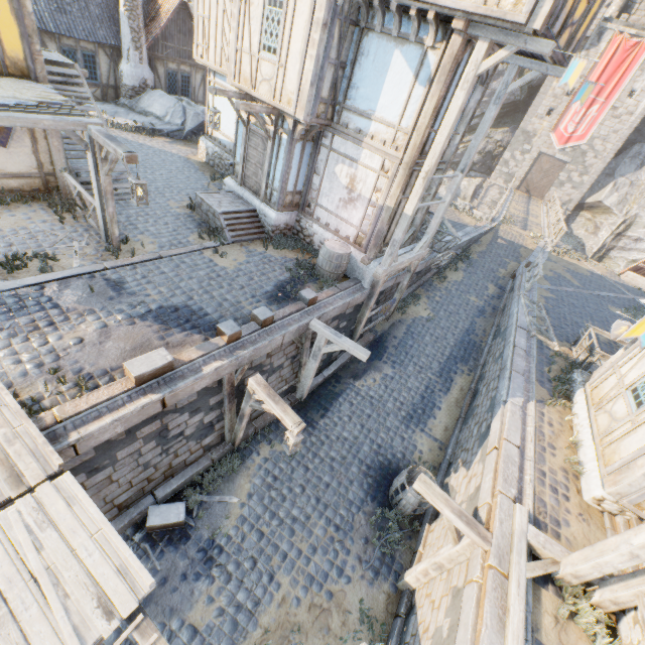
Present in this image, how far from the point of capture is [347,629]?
6.76m

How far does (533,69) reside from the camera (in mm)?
8508

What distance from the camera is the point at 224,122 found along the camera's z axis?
14578 mm

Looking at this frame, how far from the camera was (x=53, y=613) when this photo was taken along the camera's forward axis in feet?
11.5

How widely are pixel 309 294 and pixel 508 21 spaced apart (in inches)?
276

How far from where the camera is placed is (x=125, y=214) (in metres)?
10.5

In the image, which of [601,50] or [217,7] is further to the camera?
[601,50]

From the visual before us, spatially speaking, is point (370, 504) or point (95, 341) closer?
point (95, 341)

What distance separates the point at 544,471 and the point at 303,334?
21.6ft

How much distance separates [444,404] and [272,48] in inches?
498

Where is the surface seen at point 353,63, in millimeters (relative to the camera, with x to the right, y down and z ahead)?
(847, -7120, 8883)

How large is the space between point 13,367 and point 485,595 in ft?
28.3

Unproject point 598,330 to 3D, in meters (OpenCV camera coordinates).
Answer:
(9.35, 0.26, 10.94)

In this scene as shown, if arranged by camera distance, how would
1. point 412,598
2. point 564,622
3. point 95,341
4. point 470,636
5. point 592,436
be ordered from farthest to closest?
point 592,436, point 412,598, point 95,341, point 564,622, point 470,636

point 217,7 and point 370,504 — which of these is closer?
point 370,504

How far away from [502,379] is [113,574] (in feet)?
31.6

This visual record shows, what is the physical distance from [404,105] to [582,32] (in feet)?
15.1

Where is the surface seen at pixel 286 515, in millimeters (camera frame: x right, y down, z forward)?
(-897, 4839, 8086)

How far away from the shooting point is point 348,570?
24.8 feet

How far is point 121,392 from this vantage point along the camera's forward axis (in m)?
5.72

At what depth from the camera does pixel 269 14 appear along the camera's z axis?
29.4ft

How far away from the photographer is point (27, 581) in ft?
11.9

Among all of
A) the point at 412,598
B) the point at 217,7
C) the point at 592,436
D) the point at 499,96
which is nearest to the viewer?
the point at 412,598
